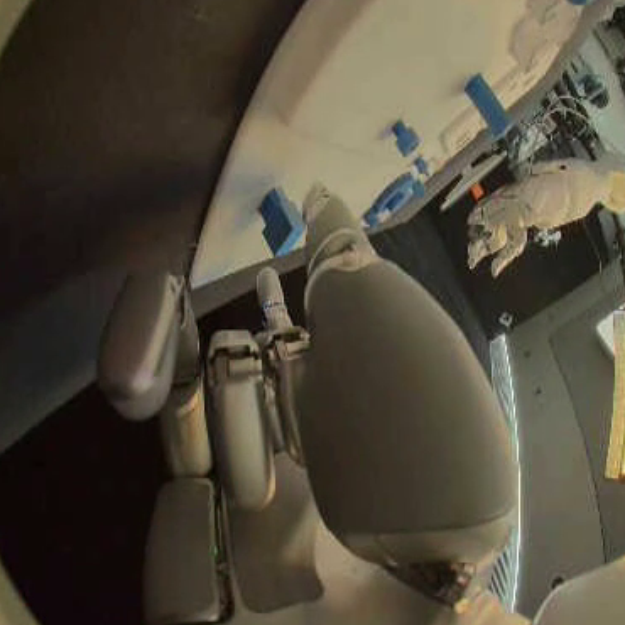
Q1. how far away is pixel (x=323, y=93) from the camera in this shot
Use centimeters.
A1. Approx. 6.8 cm.

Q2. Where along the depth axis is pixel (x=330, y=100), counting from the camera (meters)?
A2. Approx. 0.072 m.

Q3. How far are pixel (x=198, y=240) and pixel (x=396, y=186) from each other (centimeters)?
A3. Approx. 22.4 cm.

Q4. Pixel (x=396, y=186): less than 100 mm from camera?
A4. No.

